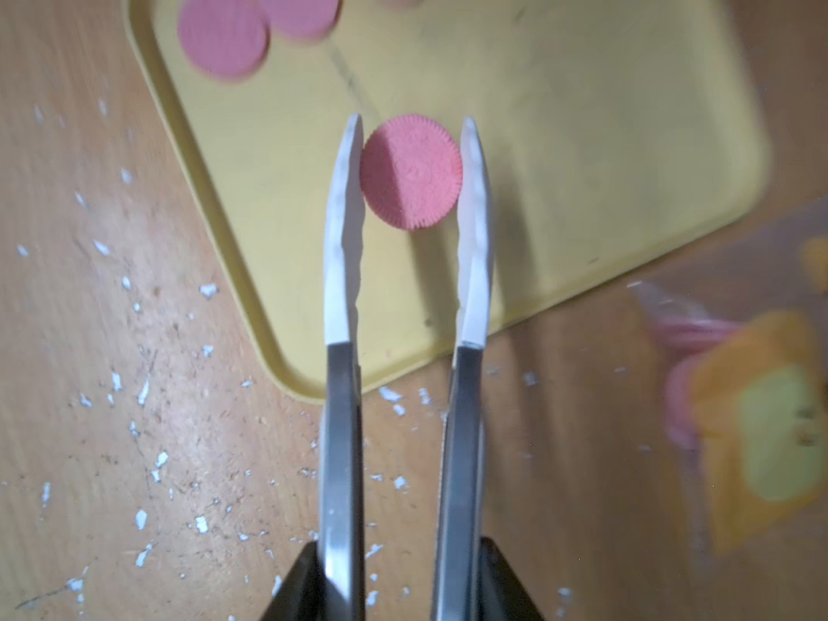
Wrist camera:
Teleop check — nudging the hand 120mm forward, would it still be short of the yellow tray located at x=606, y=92? Answer: Yes
how should the end effector move to reach the pink cookie located at x=410, y=163, relative to itself
(in millimeters) Roughly is fine. Answer: 6mm right, 79mm up, 81mm forward
What horizontal-and-vertical displacement aligns the gripper with the yellow tray, in millimeters? Roughly is fine. Answer: 127mm right, 109mm up
